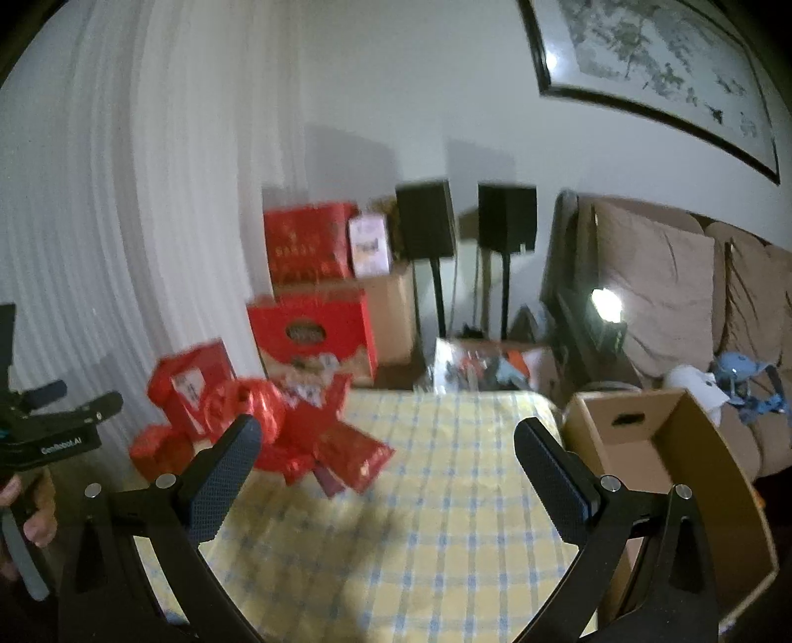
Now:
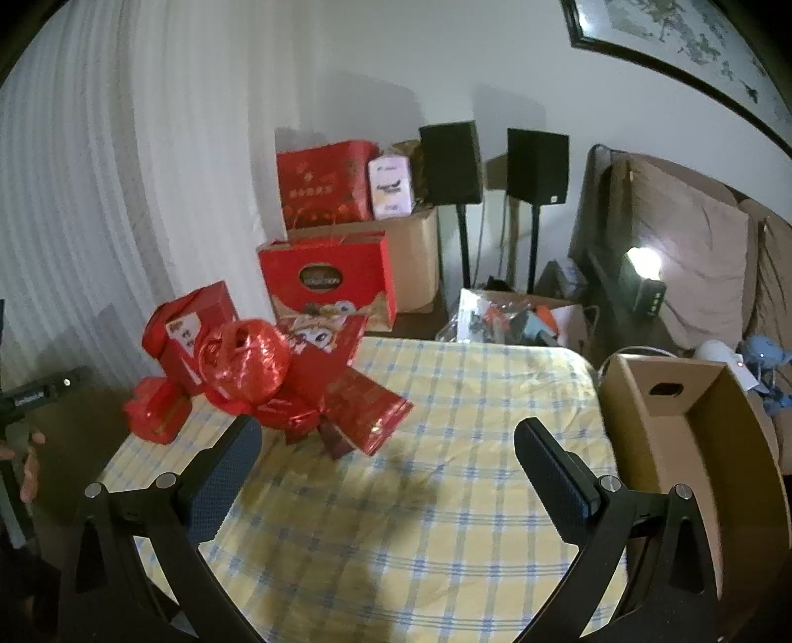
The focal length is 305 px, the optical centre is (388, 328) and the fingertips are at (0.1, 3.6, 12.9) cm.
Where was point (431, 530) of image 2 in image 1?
[415, 551]
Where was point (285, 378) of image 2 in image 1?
[282, 430]
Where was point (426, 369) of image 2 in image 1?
[405, 419]
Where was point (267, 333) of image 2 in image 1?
[266, 390]
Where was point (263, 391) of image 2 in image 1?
[264, 441]
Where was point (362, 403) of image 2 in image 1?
[350, 449]
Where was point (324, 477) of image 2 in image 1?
[322, 512]
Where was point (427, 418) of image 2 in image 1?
[407, 461]
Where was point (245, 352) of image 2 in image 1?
[247, 407]
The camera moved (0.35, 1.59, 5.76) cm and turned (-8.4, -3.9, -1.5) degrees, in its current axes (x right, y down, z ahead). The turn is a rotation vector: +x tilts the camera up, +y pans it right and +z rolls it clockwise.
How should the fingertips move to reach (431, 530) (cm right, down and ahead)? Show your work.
Match in image 1: (415, 551)
Lens distortion: too large to triangulate
Depth by eye ≈ 20.8 cm
Right of the camera ≈ 3.6 cm
Down from the camera ≈ 16.6 cm
Offset = (right, down, depth) - fingertips = (3.6, 16.6, 20.8) - (0.1, 3.6, 12.9) = (3.5, 13.0, 7.9) cm
Is that point where the fingertips would close? no
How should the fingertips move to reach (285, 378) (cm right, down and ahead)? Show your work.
Match in image 1: (282, 430)
Lens distortion: too large to triangulate
Depth by eye ≈ 35.2 cm
Right of the camera ≈ -12.4 cm
Down from the camera ≈ 6.1 cm
Offset = (right, down, depth) - fingertips = (-12.4, 6.1, 35.2) - (0.1, 3.6, 12.9) = (-12.5, 2.5, 22.3) cm
Is that point where the fingertips would close? no
